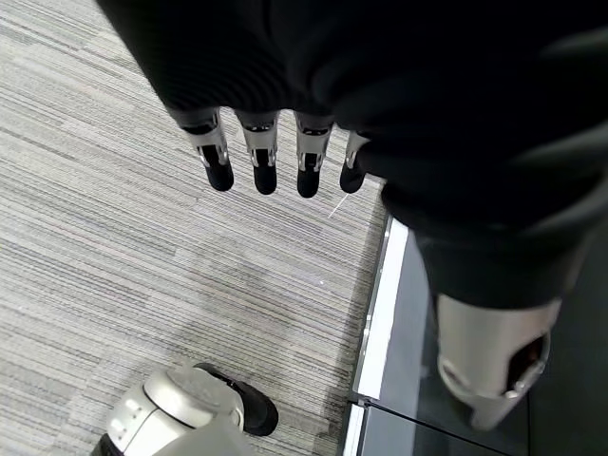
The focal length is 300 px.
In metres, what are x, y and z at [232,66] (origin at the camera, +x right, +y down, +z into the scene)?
(-0.016, -0.038, 0.063)

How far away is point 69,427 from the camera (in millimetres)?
477

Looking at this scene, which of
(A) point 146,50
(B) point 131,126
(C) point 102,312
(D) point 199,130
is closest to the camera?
(A) point 146,50

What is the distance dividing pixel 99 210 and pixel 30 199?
12.7cm

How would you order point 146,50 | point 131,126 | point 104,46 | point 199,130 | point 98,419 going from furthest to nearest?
point 104,46 > point 131,126 > point 98,419 > point 199,130 > point 146,50

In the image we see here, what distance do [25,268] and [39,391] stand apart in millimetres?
226

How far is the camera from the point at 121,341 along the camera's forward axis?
0.55 meters

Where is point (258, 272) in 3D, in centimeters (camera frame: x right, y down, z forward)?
(-11.8, 6.1, 67.2)

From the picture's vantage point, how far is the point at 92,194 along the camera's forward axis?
63.8cm

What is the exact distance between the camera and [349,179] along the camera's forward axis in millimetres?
165

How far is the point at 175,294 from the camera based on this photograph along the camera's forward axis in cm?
60.4

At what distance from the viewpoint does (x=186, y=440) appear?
0.665 feet

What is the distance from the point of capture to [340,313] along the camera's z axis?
0.69 meters

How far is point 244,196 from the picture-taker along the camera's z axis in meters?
0.74

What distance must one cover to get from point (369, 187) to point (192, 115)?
0.82m

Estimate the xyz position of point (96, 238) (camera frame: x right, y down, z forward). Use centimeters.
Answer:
(-43.5, -1.3, 60.4)

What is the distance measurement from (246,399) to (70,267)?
1.381 feet

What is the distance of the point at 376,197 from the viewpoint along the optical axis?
86.8 centimetres

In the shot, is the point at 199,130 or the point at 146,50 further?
the point at 199,130

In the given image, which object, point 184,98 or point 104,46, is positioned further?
point 104,46

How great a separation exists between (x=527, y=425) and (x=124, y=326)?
768 mm

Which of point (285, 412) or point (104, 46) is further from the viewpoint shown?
point (104, 46)

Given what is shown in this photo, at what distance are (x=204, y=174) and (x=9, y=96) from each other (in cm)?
47.7
